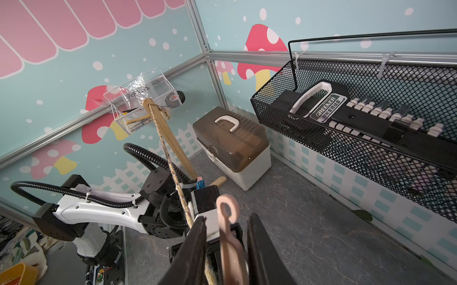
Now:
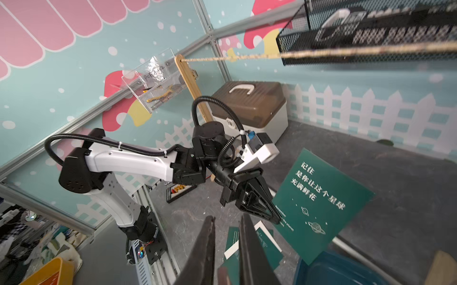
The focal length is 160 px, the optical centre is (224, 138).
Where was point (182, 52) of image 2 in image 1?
[174, 70]
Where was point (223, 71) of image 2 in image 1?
[217, 90]
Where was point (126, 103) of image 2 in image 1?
[109, 117]
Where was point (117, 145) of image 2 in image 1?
moved
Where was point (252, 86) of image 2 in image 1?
[237, 122]
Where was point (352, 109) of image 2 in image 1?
[335, 170]
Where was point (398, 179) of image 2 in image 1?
[365, 268]
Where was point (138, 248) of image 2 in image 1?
[99, 269]
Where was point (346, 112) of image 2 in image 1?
[330, 171]
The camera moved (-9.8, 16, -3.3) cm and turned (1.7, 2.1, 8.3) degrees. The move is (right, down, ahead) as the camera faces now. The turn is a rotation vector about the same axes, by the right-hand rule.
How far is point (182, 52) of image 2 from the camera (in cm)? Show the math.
In image 1: (174, 70)
Lens distortion: small, but non-square pixels can throw off triangulation
Estimated depth ≈ 77.9 cm
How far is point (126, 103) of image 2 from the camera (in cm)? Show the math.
In image 1: (109, 117)
Lens distortion: small
Without the rotation = (109, 117) rotated by (-1.7, -2.1, -8.3) degrees = (99, 139)
Shift in y = 139 - 103 = 36 px
Pixels from centre = 139 - 138 = 1 px
Depth = (focal length * move down - pixels from centre * move ahead) / shift = (160 * 16 - 1 * (-3.3)) / 36 = (2560 - (-3.3)) / 36 = 2563.3 / 36 = 71.2 cm
